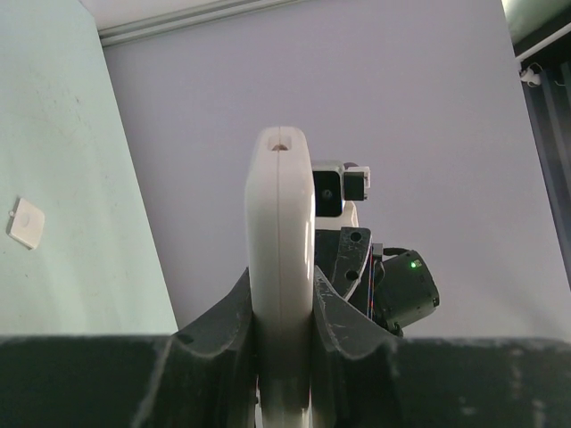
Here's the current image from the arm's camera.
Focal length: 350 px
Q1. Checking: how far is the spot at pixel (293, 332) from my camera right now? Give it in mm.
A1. Approximately 92 mm

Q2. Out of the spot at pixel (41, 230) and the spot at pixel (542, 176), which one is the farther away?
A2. The spot at pixel (542, 176)

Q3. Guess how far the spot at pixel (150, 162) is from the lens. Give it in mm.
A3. Approximately 792 mm

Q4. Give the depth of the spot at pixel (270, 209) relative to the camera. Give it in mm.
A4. Approximately 81 mm

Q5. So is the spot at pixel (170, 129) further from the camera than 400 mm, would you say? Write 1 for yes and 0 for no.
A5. 1

